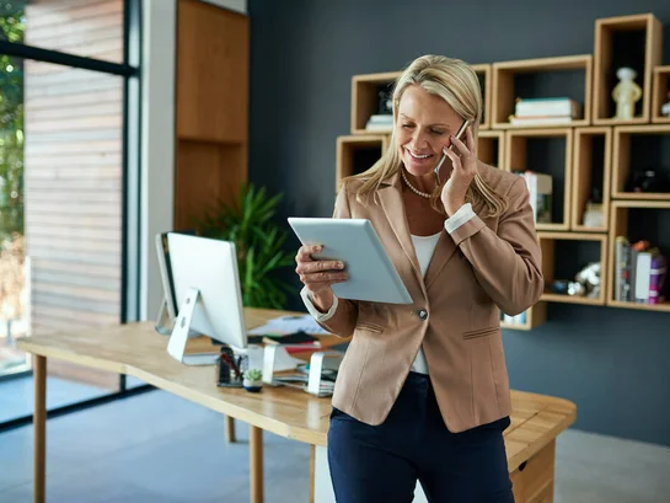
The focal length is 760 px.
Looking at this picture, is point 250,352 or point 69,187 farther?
point 69,187

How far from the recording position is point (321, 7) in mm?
5171

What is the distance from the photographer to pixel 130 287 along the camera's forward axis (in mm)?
4842

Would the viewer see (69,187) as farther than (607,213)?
Yes

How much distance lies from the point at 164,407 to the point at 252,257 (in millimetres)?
1096

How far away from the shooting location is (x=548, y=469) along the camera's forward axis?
2173mm

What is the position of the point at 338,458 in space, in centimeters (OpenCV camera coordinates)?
(1, 39, 142)

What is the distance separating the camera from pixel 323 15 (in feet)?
16.9

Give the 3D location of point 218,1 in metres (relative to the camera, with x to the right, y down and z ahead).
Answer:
(-0.80, -1.71, 5.19)

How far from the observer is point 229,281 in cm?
242

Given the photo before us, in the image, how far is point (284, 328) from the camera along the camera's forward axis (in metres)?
3.12

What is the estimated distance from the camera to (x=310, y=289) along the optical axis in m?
1.47

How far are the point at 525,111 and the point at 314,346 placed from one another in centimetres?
199

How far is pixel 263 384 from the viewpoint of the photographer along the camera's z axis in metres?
2.35

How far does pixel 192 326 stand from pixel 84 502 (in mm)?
980

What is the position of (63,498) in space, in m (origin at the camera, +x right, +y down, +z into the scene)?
(-1.12, 1.02, 3.12)

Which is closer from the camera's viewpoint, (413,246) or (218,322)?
(413,246)

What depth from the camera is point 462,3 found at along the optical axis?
455 cm

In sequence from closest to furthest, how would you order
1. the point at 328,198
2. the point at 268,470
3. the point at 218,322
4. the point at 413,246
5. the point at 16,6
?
the point at 413,246, the point at 218,322, the point at 268,470, the point at 16,6, the point at 328,198

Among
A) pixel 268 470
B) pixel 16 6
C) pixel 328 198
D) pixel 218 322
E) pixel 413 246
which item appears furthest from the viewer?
pixel 328 198

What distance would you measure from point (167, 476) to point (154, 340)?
2.51ft

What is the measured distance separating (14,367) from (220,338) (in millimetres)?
2234

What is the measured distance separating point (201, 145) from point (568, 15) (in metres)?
2.61
